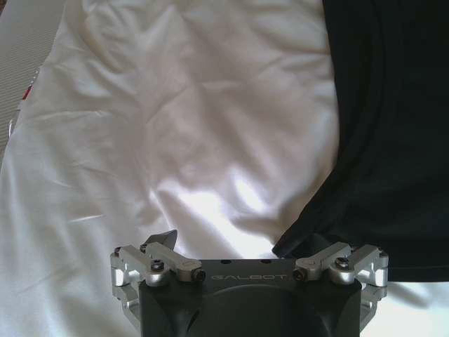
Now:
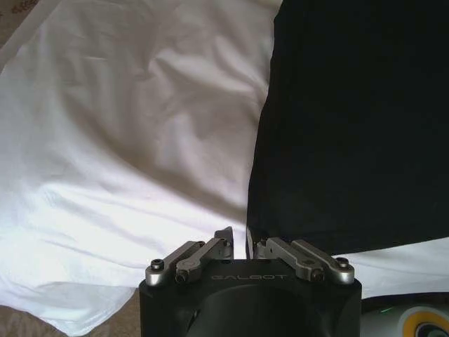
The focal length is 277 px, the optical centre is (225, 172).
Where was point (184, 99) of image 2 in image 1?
[209, 257]
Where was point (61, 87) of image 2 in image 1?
[53, 281]
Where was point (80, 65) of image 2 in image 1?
[69, 235]
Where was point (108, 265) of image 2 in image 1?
out of view
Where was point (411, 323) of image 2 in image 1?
out of view
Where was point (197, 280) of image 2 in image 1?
on the gripper
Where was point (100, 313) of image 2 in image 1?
out of view
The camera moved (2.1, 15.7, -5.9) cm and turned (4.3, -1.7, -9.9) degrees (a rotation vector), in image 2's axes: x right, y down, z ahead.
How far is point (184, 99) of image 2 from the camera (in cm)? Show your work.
Match in image 1: (209, 257)
Lens distortion: small
With the camera's turn undone = (209, 257) rotated by (-4.3, 1.7, 9.9) degrees = (200, 277)
Disparity in y = 277 - 99 = 178 px
Pixels from centre = 277 - 172 = 105 px
Depth = (focal length · move down - pixels from centre · move ahead) / disparity = (277 · 15.7 - 105 · (-5.9)) / 178 = (4348.9 - (-619.5)) / 178 = 4968.4 / 178 = 27.9 cm
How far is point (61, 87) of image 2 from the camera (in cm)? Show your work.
Match in image 1: (53, 281)
Lens distortion: small
With the camera's turn undone = (53, 281) rotated by (-4.3, 1.7, 9.9) degrees = (41, 272)
Disparity in y = 272 - 87 = 185 px
Pixels from centre = 272 - 172 = 100 px
Depth = (focal length · move down - pixels from centre · move ahead) / disparity = (277 · 15.7 - 100 · (-5.9)) / 185 = (4348.9 - (-590)) / 185 = 4938.9 / 185 = 26.7 cm
